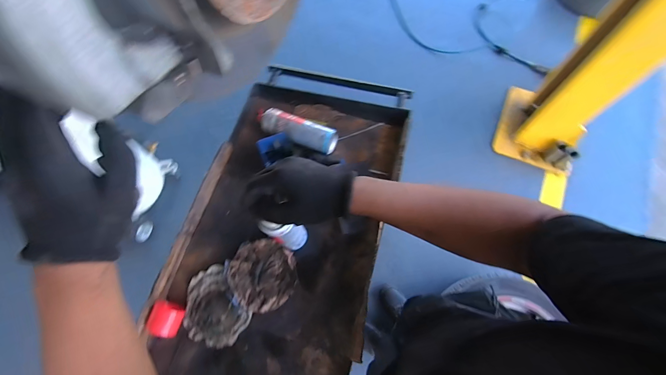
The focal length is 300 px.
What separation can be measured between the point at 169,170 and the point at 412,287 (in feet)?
4.405

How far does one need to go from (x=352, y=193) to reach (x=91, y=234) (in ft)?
0.831

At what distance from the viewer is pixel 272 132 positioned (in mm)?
779

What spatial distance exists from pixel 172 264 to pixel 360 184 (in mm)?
541

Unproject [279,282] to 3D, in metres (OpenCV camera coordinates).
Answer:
(-0.122, 0.218, 0.676)

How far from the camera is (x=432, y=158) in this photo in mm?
1995

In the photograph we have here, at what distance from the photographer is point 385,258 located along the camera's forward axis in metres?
1.382

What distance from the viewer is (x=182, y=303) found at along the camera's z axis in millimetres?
674

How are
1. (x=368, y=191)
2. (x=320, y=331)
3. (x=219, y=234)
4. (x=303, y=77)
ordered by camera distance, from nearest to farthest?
1. (x=368, y=191)
2. (x=320, y=331)
3. (x=219, y=234)
4. (x=303, y=77)

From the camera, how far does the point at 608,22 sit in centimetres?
121.5

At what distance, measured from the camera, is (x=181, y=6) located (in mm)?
154

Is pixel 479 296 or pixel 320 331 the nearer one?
pixel 479 296

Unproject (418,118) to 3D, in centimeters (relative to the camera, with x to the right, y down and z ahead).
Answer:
(59.0, -47.3, 203.3)

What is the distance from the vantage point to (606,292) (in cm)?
22.4

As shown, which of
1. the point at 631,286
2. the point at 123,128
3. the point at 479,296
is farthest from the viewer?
the point at 123,128

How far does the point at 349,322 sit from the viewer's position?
641 mm

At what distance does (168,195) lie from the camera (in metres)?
1.552

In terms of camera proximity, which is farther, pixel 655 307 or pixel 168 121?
pixel 168 121

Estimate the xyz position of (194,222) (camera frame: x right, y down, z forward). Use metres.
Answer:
(-0.337, 0.085, 0.721)

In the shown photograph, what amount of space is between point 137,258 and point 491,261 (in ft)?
5.137

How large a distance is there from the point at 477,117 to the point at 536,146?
1.239 ft

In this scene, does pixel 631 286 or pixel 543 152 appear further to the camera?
pixel 543 152

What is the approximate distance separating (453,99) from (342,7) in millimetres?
1030
